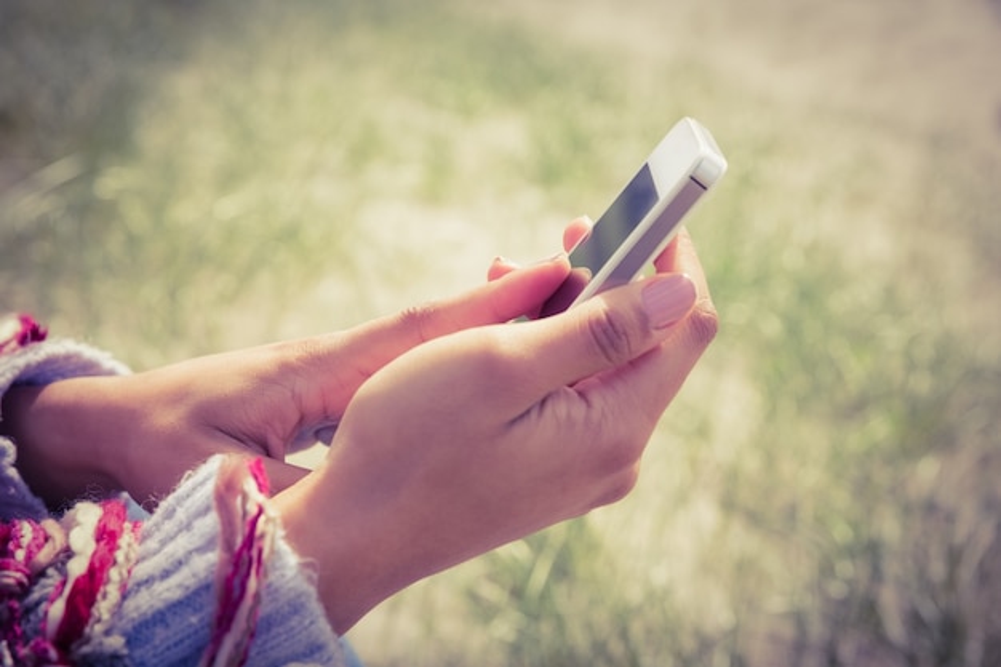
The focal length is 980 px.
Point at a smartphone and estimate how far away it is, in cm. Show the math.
Pixel: (642, 215)
Edge pixels: (546, 315), (710, 135)
Size in pixels = sqrt((710 - 546)^2 + (315 - 135)^2) = 244 px
Real size ≈ 8.3 cm
Distance from the camera = focal length * real size / size in pixels = 980 * 8.3 / 244 = 33.3 cm
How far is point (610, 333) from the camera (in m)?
0.308
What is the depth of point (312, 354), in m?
0.357
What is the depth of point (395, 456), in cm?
30.0
